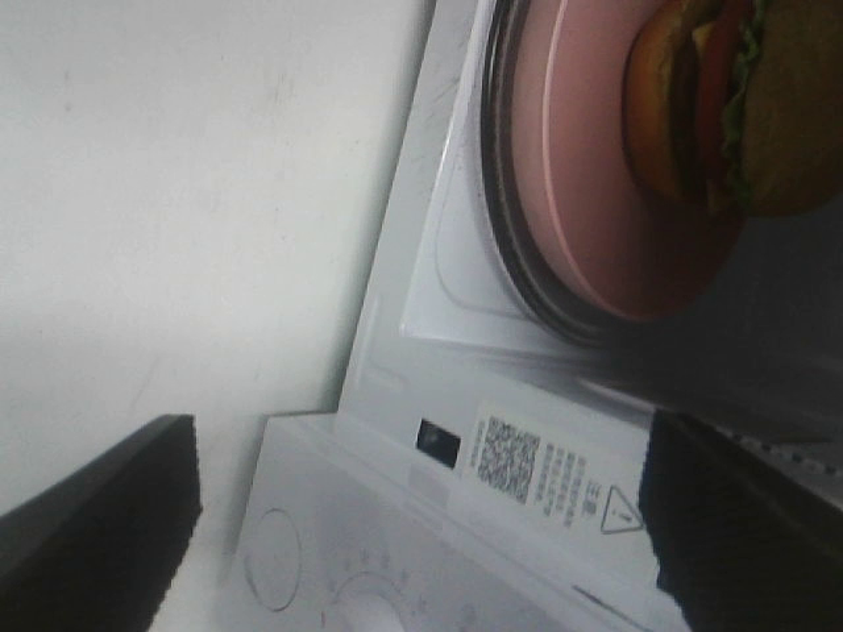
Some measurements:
1. If this photo were flipped top-to-bottom, on which side of centre would the plate at 593,173 be: right or left? Return JSON.
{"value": "right"}
2. Would turning the camera right swing it toward or away from the plate at 593,173? Return JSON.
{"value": "toward"}
